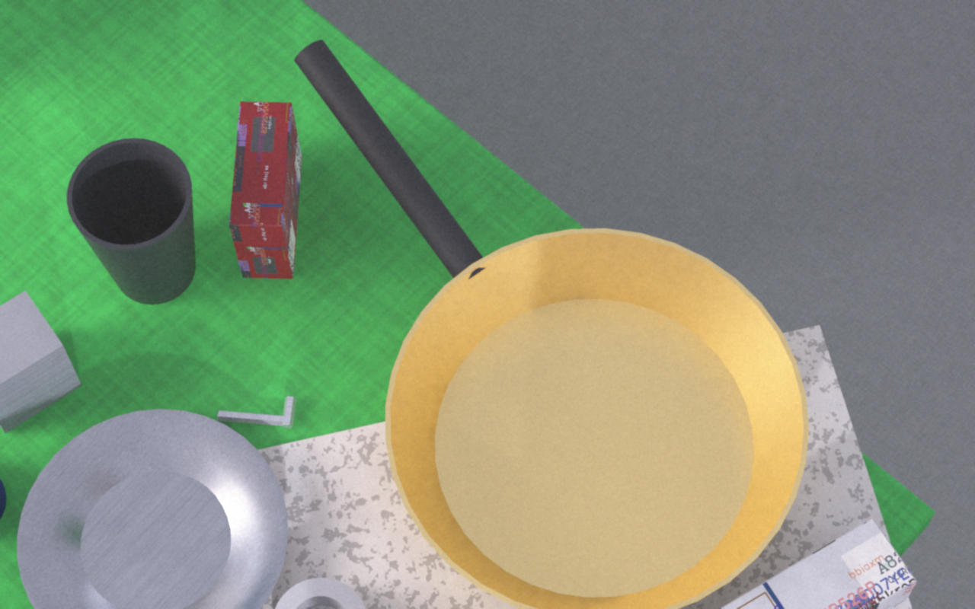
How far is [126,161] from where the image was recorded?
50.76 inches

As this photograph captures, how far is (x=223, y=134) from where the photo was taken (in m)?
1.388

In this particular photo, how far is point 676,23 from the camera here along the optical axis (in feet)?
6.962

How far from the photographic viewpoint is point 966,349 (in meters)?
1.979

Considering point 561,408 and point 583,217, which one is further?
point 583,217

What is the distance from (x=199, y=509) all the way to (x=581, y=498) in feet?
0.723

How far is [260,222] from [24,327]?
0.483 feet

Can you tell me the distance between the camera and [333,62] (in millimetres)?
1325

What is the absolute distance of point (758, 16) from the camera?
83.65 inches

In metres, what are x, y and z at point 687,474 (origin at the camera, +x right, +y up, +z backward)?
(0.116, -0.099, -1.286)

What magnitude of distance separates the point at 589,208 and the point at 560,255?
733 mm

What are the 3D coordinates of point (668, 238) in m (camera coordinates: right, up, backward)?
(0.165, 0.060, -2.028)

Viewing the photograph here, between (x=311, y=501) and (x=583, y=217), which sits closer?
(x=311, y=501)

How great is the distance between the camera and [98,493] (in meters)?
1.284

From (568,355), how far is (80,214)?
29.7 cm

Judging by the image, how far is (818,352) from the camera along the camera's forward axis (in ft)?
4.335

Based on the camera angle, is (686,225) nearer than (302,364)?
No
